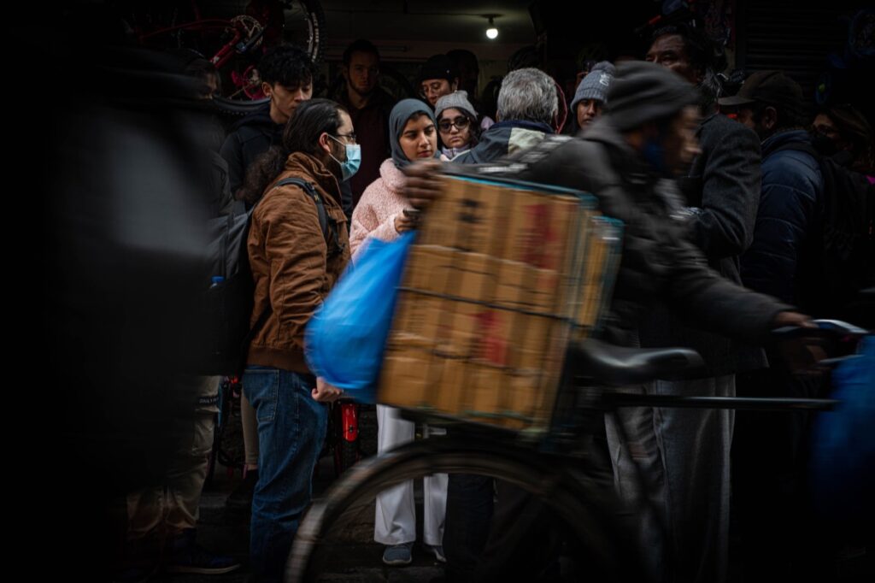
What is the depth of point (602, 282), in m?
2.457
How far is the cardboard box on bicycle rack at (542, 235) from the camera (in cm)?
242.8
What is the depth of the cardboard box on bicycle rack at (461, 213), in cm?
244.7
